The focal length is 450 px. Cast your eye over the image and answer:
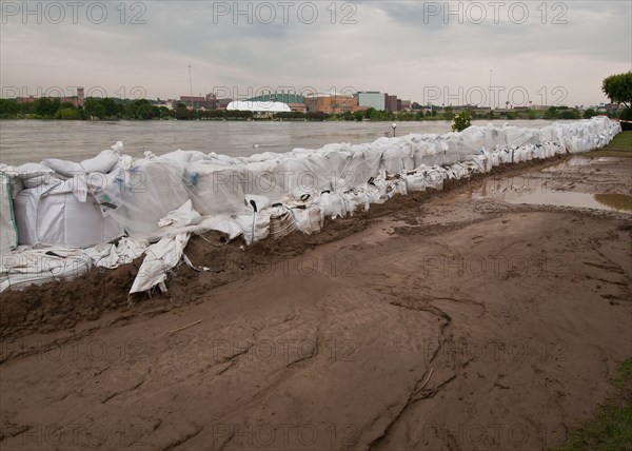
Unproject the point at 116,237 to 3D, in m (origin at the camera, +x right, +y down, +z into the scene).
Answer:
(-2.10, 0.13, 4.70)

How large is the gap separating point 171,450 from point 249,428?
0.45 meters

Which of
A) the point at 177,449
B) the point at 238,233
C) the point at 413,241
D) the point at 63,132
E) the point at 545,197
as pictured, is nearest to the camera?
the point at 177,449

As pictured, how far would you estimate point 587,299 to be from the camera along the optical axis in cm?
445

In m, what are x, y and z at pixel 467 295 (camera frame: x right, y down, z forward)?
(1.53, 0.71, 4.51)

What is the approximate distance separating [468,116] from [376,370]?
16.5 metres

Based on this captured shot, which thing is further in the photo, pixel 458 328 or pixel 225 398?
pixel 458 328

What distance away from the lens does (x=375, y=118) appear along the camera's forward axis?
47031mm

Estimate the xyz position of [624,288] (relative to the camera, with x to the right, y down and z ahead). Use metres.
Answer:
(3.23, 0.66, 4.69)

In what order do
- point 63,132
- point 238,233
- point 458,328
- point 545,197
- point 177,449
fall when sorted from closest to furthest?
point 177,449 → point 458,328 → point 238,233 → point 545,197 → point 63,132

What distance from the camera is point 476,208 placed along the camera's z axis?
8.48 metres

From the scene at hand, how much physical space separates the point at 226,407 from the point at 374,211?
17.1ft

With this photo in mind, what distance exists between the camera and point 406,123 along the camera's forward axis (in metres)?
42.9

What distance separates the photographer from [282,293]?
442cm

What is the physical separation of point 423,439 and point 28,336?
3.28 m

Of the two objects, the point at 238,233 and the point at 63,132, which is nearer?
the point at 238,233

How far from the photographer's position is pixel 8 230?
412 centimetres

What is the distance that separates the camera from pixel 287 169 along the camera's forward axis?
6.55 m

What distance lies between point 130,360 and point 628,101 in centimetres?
3437

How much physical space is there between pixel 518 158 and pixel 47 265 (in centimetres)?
1345

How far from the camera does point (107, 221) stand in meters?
4.67

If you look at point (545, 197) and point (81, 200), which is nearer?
point (81, 200)

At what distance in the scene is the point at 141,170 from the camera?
4.90 metres
